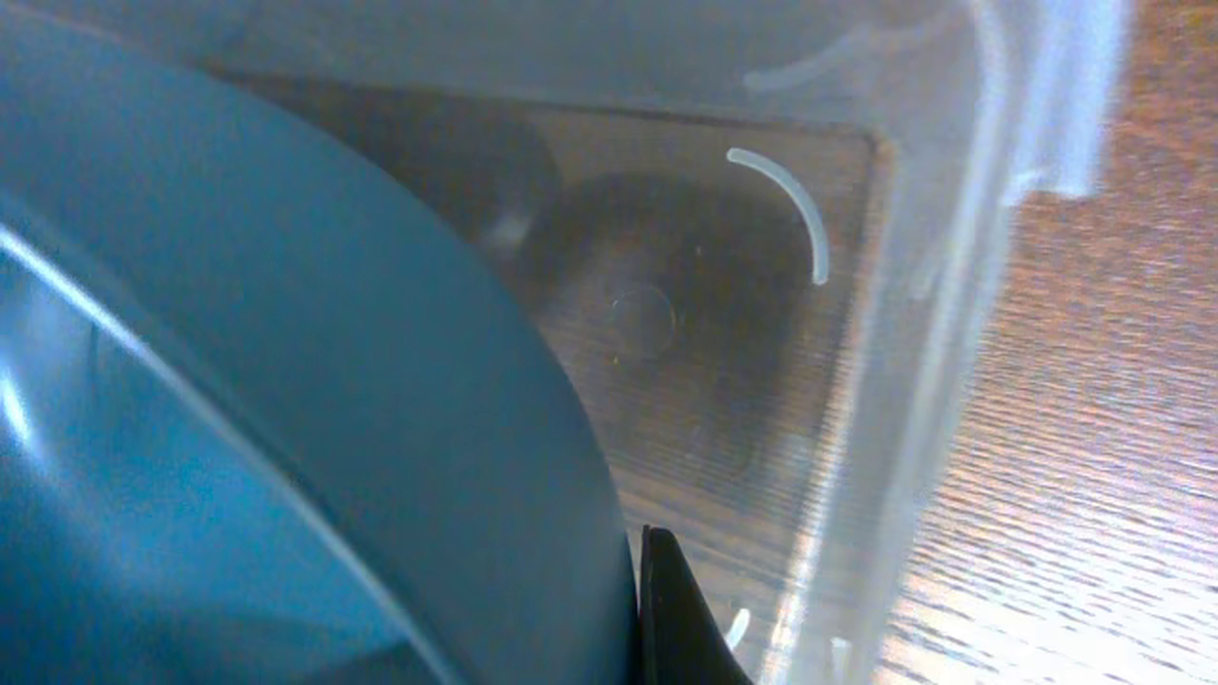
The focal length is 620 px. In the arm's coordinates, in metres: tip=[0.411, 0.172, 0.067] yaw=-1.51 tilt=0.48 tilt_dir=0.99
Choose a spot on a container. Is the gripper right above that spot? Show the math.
Container: pixel (771, 381)
Spot straight below the gripper: (712, 434)
Gap right in the picture ≈ 0.015 m
Gap up in the picture ≈ 0.016 m
Picture right, in the arm's axes = (cos(yaw), sin(yaw)) = (cos(-1.51), sin(-1.51)) = (0.061, -0.998)
Picture up, in the arm's axes = (-sin(yaw), cos(yaw)) = (0.998, 0.061)
Move = gap right * picture right + gap up * picture up = 0.015 * (0.061, -0.998) + 0.016 * (0.998, 0.061) = (0.017, -0.014) m
Goal = tip + move = (0.411, 0.172) + (0.017, -0.014) = (0.428, 0.158) m
Distance to move = sqrt(0.017^2 + (-0.014)^2) = 0.022 m
Lined up (within 0.02 m)? 0.022 >= 0.02, so no
